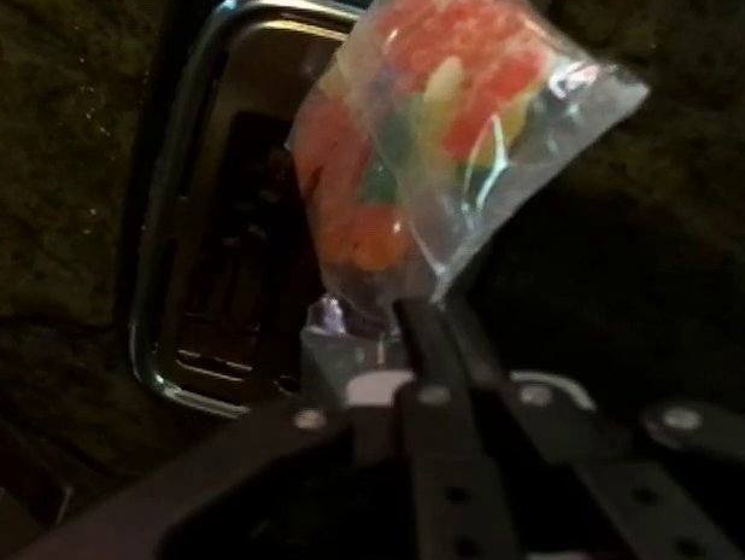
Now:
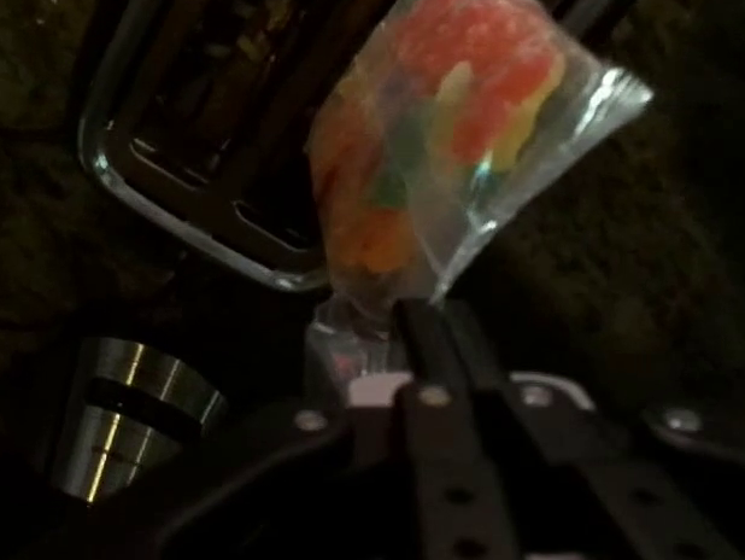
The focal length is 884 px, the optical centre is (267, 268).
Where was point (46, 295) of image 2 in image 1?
[159, 447]
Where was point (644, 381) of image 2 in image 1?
[733, 390]
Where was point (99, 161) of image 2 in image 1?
[155, 376]
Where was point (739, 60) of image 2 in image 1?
[712, 95]
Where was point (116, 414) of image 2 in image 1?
hidden
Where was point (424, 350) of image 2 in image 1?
on the gripper
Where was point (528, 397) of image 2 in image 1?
on the gripper
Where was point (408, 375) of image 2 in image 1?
on the gripper
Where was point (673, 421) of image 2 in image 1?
on the gripper
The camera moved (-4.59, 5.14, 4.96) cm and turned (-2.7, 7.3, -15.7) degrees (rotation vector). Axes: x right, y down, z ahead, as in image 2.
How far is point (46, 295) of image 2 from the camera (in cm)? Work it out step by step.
In image 1: (159, 447)
Lens distortion: small
Without the rotation = (159, 447) rotated by (2.7, -7.3, 15.7) degrees = (5, 357)
Parallax in y = 357 - 295 = 62 px
Pixels from centre = 357 - 268 = 89 px
Depth = (focal length · move down - pixels from centre · move ahead) / parallax = (884 · 5.14 - 89 · 4.96) / 62 = (4543.76 - 441.44) / 62 = 4102.32 / 62 = 66.2 cm
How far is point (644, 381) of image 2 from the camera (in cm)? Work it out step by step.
In image 1: (733, 390)
Lens distortion: small
Without the rotation = (733, 390) rotated by (2.7, -7.3, 15.7) degrees = (555, 442)
Parallax in x = 555 - 644 = -89 px
Pixels from centre = 555 - 267 = 288 px
Depth = (focal length · move right - pixels from centre · move ahead) / parallax = (884 · (-4.59) - 288 · 4.96) / (-89) = (-4057.56 - 1428.48) / (-89) = -5486.04 / (-89) = 61.6 cm
